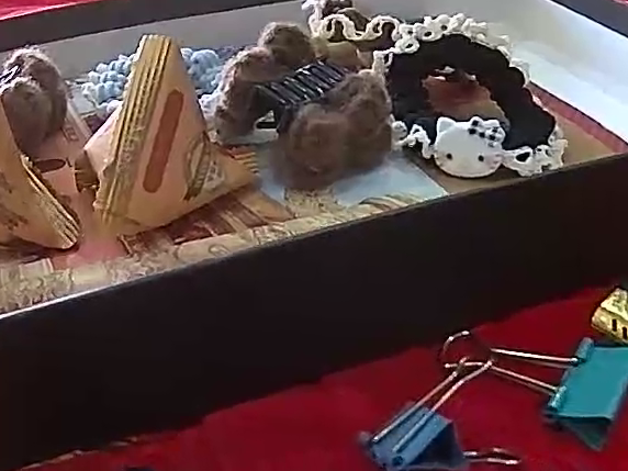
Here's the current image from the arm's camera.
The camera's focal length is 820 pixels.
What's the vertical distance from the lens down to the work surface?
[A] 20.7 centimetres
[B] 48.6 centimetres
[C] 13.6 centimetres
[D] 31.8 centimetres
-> [C]
